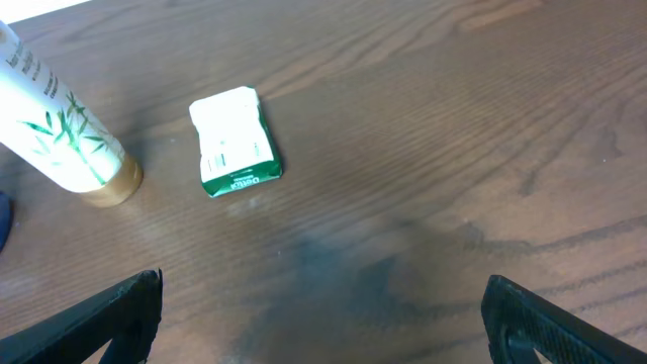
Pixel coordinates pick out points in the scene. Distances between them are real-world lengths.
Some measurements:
Prompt: How distant is point (299, 104) from point (575, 117)?
Response: 22.3 cm

Prompt: How far does point (208, 319) sit from point (370, 244)?
Response: 11.1 cm

Prompt: Measure point (276, 115) to point (626, 157), straight line.
Response: 26.5 cm

Prompt: Depth-wise, which is further back, point (575, 117) or point (139, 130)?
Response: point (139, 130)

Prompt: Checking: how far is point (370, 244) from my camera right now?
Response: 21.4 cm

Prompt: Would you say point (208, 319) is behind point (299, 104), depth-wise, from the camera's view?
Response: no

Prompt: Along the viewing direction, how far away is point (626, 157)?
Response: 22.8 cm

